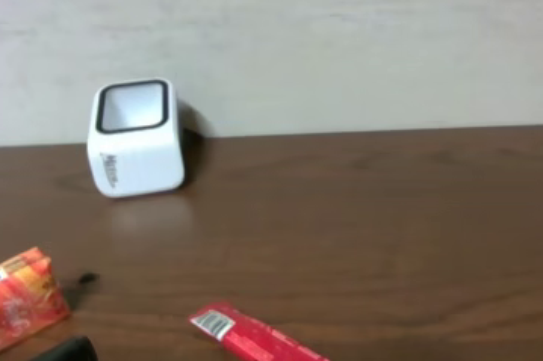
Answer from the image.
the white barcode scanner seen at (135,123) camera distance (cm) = 49.9
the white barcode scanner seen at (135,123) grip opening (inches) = 3.4
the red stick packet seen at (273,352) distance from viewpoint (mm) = 291
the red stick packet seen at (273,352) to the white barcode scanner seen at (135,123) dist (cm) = 31.6
